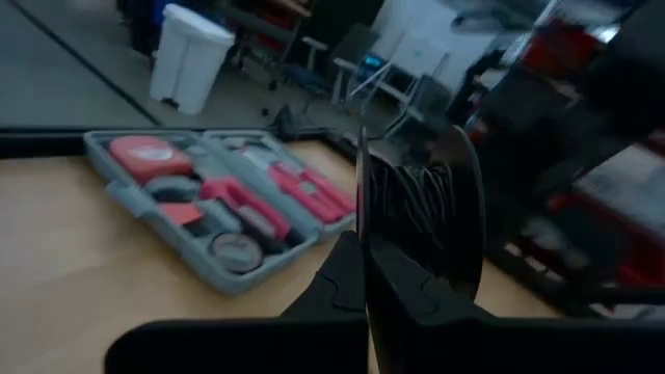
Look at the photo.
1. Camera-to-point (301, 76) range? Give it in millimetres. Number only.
3042
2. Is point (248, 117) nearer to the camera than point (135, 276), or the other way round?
point (135, 276)
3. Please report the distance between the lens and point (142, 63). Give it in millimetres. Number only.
2877
